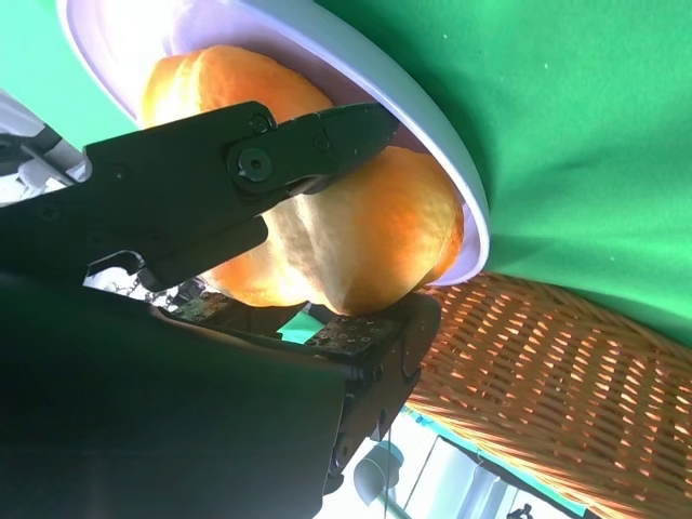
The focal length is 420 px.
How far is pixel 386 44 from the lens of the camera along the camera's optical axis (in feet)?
0.388

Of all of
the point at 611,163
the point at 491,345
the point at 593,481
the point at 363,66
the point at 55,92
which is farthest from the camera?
the point at 55,92

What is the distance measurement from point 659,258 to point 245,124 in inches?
5.66

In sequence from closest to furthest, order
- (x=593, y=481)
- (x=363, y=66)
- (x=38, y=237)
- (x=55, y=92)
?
1. (x=38, y=237)
2. (x=363, y=66)
3. (x=593, y=481)
4. (x=55, y=92)

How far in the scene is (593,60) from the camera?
93mm

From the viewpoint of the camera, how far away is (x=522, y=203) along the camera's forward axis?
0.509 feet

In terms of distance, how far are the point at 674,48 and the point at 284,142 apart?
79mm

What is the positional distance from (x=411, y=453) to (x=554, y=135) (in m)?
1.854

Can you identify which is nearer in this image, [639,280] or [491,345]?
[639,280]

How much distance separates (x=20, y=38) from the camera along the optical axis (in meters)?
0.273

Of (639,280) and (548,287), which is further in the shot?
(548,287)

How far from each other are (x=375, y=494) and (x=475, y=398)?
131.4cm

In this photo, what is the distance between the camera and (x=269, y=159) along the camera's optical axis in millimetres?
82

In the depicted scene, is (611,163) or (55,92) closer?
(611,163)

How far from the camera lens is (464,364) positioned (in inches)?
7.55

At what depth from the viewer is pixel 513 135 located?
0.128m

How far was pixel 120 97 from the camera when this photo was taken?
201 millimetres

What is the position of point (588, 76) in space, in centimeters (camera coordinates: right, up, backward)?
(5.5, 4.2, -9.7)

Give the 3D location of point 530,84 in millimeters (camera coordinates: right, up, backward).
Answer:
(46, 45, -107)

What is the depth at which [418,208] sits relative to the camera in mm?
107

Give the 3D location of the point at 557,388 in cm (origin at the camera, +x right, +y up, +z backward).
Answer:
(9.3, -5.9, -18.9)

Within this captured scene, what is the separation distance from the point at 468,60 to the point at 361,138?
0.039 metres
